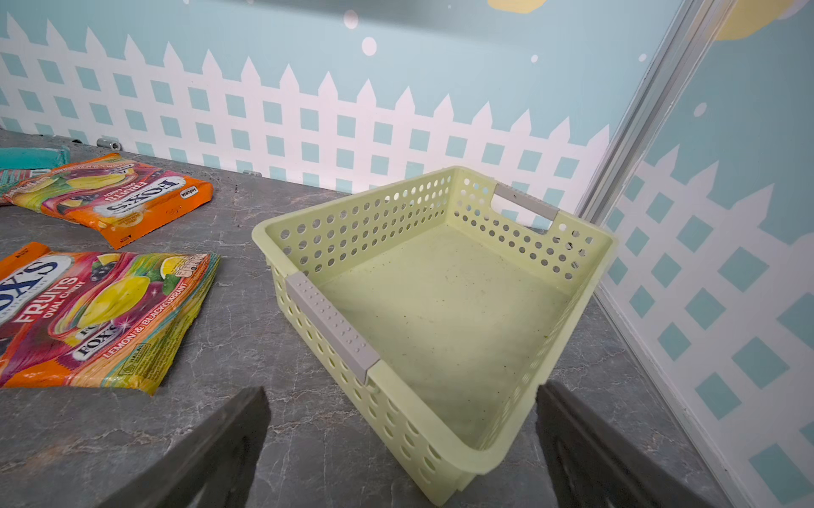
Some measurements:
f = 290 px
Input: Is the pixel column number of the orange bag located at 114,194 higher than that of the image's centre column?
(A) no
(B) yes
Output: A
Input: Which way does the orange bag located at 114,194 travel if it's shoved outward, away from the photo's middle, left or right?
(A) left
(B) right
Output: A
